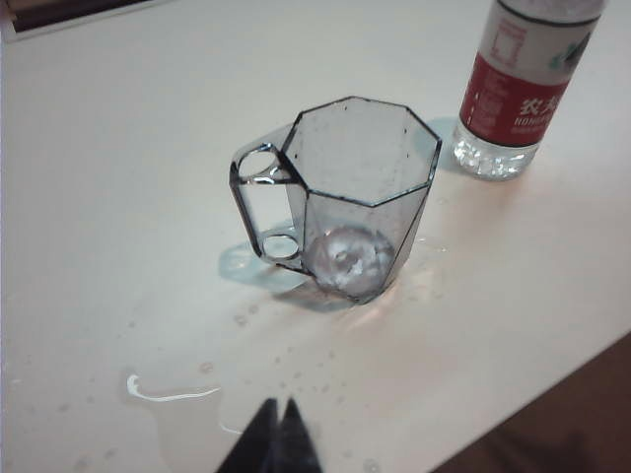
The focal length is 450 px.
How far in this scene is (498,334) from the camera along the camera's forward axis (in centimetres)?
27.4

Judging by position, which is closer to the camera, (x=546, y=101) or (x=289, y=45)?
(x=546, y=101)

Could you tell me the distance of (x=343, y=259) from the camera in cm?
25.3

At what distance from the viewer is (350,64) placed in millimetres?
458

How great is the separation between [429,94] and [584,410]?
29.6 centimetres

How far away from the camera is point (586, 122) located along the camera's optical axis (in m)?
0.399

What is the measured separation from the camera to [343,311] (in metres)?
0.283

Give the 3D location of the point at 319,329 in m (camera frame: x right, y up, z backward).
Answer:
(-0.002, -0.057, -0.276)

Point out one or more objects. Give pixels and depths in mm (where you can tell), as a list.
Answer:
- bottle [523,89]: 291 mm
- mug [345,197]

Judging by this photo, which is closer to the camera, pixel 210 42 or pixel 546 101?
pixel 546 101

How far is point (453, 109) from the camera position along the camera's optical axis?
0.411 metres

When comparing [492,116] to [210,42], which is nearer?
[492,116]

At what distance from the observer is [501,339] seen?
0.893 ft

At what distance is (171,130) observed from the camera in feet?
1.289

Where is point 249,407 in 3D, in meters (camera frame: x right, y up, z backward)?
(-0.041, -0.094, -0.247)

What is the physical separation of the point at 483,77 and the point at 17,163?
1.208 feet

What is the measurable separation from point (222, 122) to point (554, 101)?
0.867 feet

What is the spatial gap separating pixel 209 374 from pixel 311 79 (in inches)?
11.91
